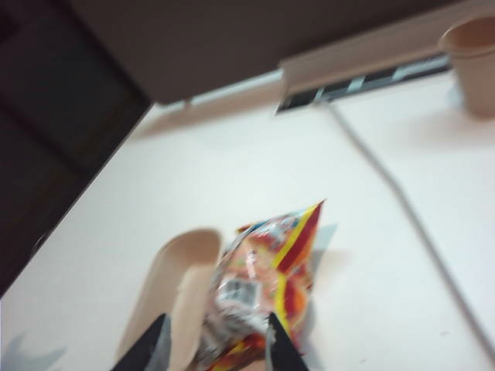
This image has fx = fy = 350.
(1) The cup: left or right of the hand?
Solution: Right.
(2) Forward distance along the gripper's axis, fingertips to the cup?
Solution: Approx. 365 mm.
